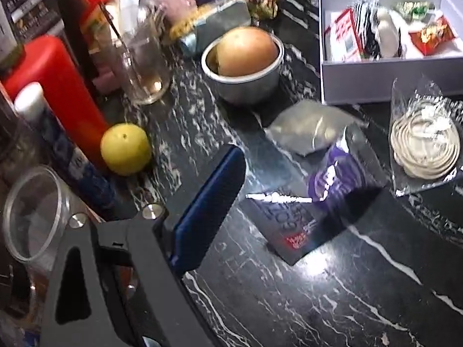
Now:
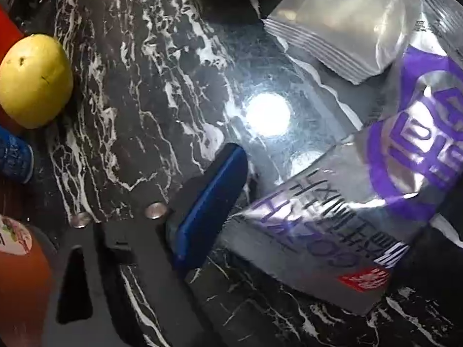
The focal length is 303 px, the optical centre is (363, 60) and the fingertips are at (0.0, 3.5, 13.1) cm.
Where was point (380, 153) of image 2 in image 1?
[313, 184]
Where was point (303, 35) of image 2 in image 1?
[285, 138]
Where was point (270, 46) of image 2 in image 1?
[267, 142]
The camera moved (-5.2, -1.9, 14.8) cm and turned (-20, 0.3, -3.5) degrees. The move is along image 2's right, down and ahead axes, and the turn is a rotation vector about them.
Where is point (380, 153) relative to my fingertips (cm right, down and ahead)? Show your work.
Match in image 1: (313, 184)
Lens distortion: too large to triangulate
Estimated depth ~ 9.3 cm
Right of the camera = (x - centre x) * depth / focal length = (380 - 363) * 9.3 / 303 = 0.5 cm
Down from the camera = (y - centre y) * depth / focal length = (153 - 60) * 9.3 / 303 = 2.9 cm
Offset = (right, down, depth) - fingertips = (0.5, 2.9, 9.3) - (0.0, 3.5, 13.1) = (0.5, -0.6, -3.8) cm
Between the fingers? maybe
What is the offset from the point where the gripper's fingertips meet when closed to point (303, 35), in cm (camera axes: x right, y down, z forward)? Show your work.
Match in image 1: (285, 138)
Lens distortion: too large to triangulate
Estimated depth ~ 13.8 cm
Right of the camera = (x - centre x) * depth / focal length = (303 - 363) * 13.8 / 303 = -2.7 cm
Down from the camera = (y - centre y) * depth / focal length = (35 - 60) * 13.8 / 303 = -1.1 cm
Offset = (right, down, depth) - fingertips = (-2.7, -1.1, 13.8) - (0.0, 3.5, 13.1) = (-2.7, -4.6, 0.7) cm
Between the fingers? no
